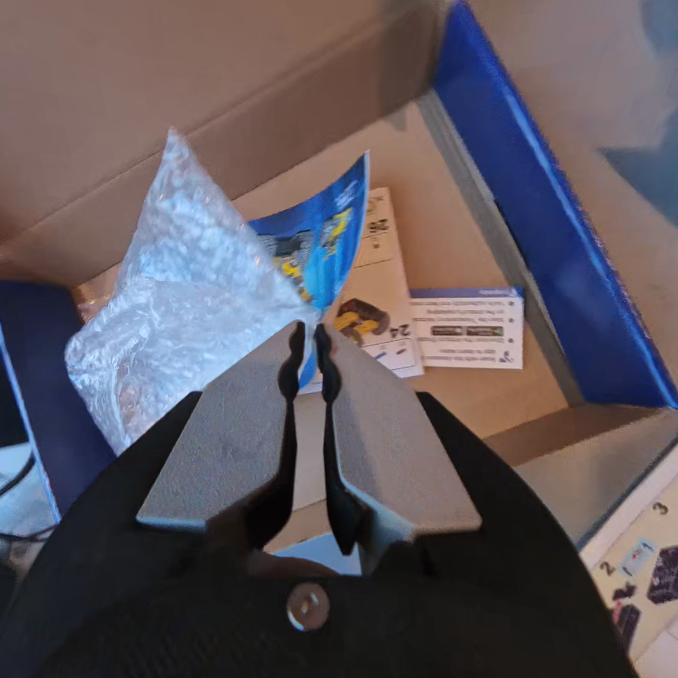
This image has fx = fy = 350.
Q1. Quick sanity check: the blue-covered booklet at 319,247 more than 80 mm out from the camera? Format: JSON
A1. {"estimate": true}

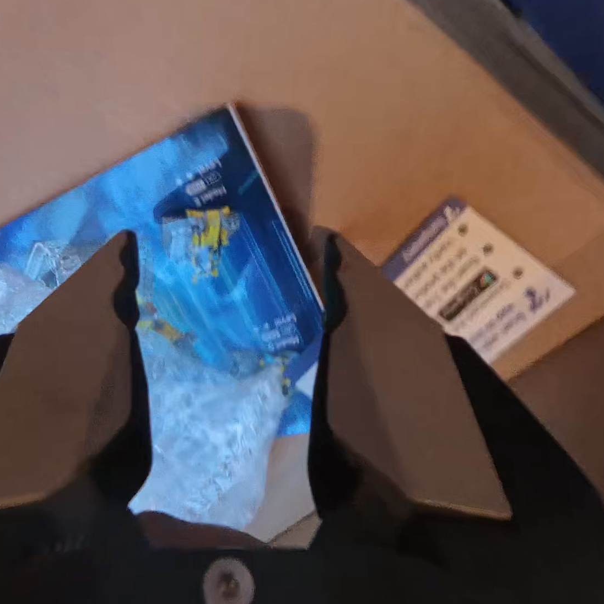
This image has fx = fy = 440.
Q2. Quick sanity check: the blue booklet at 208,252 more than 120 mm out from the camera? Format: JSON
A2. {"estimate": true}

